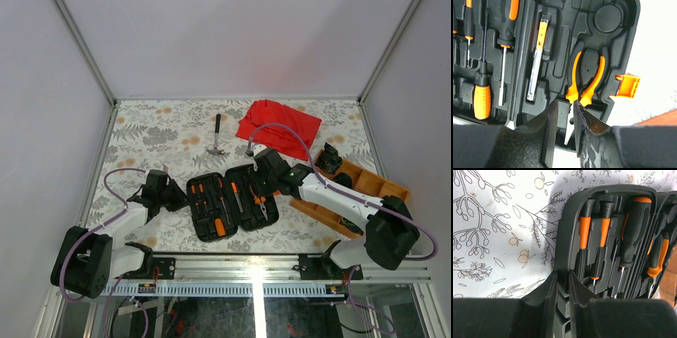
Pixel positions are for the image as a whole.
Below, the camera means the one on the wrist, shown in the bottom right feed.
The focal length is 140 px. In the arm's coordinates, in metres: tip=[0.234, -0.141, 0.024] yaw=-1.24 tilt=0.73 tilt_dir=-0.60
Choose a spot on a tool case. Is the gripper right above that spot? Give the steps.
Tool case: at (566, 229)
Going straight down, the gripper lands at: (555, 267)
Offset right in the image ≈ 0.001 m
Offset up in the image ≈ 0.049 m
Image right, in the arm's axes = (cos(yaw), sin(yaw)) = (cos(-1.24), sin(-1.24)) = (0.325, -0.946)
Image up, in the arm's axes = (-sin(yaw), cos(yaw)) = (0.946, 0.325)
Move = offset right × image right + offset up × image up = 0.001 × (0.325, -0.946) + 0.049 × (0.946, 0.325) = (0.047, 0.015) m
Goal = tip + move = (0.234, -0.141) + (0.047, 0.015) = (0.281, -0.126) m
Distance to move = √(0.047² + 0.015²) = 0.049 m
Lined up (within 0.02 m)? 0.049 ≥ 0.02, so no
